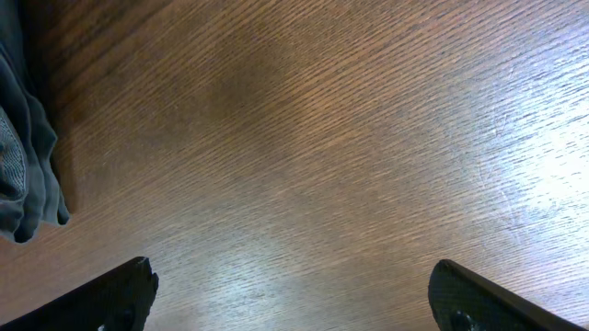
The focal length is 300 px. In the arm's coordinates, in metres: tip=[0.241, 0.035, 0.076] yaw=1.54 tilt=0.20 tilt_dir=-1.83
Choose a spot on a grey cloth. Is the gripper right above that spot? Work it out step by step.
Grey cloth: pixel (31, 197)
Spot straight below the gripper: (322, 167)
Error right in the picture ≈ -0.212 m
Error up in the picture ≈ -0.037 m
Picture right, in the arm's axes = (cos(yaw), sin(yaw)) = (cos(1.54), sin(1.54)) = (0.031, 1.000)
Picture up, in the arm's axes = (-sin(yaw), cos(yaw)) = (-1.000, 0.031)
Move = error right × picture right + error up × picture up = -0.212 × (0.031, 1.000) + (-0.037) × (-1.000, 0.031) = (0.030, -0.213) m
New position = tip + move = (0.241, 0.035) + (0.030, -0.213) = (0.271, -0.178) m
Distance to move = √(0.030² + (-0.213)²) = 0.215 m
Lined up (within 0.02 m)? 0.215 ≥ 0.02, so no
